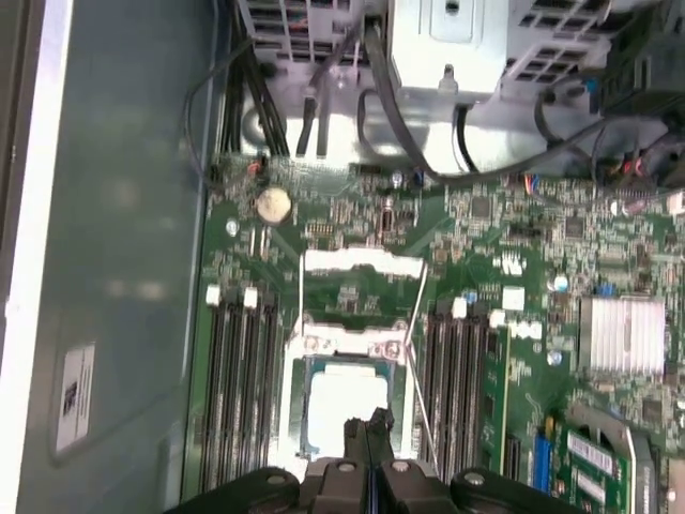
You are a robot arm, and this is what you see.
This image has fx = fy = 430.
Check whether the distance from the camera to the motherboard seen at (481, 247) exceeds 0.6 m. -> no
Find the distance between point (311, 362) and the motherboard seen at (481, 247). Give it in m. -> 0.121 m
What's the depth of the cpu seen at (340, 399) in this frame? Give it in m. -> 0.238 m
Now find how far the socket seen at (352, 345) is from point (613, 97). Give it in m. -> 0.181 m
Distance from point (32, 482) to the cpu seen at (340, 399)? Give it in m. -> 0.149 m
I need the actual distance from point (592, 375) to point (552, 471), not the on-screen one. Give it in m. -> 0.060 m
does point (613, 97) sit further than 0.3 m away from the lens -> no
